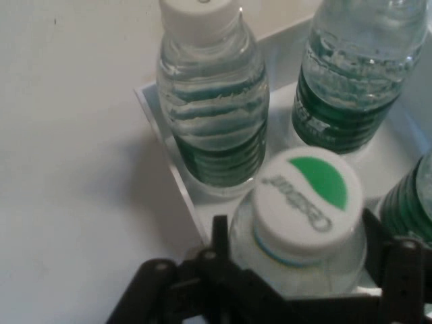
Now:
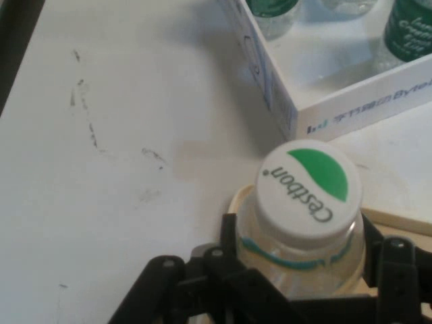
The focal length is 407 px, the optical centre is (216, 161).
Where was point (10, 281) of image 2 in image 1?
out of view
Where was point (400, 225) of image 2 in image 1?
out of view
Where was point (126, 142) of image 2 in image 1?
out of view
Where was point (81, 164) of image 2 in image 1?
out of view
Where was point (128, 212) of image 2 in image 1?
out of view
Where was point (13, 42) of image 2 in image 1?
out of view
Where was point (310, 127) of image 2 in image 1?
out of view
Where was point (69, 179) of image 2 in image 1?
out of view
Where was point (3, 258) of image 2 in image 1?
out of view
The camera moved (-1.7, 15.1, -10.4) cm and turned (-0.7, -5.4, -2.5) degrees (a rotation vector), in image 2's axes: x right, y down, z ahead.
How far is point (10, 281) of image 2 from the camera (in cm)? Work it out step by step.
In image 1: out of view, so can't triangulate
Depth ≈ 35.4 cm
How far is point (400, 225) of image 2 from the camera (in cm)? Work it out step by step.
In image 1: out of view, so can't triangulate
Depth ≈ 33.1 cm
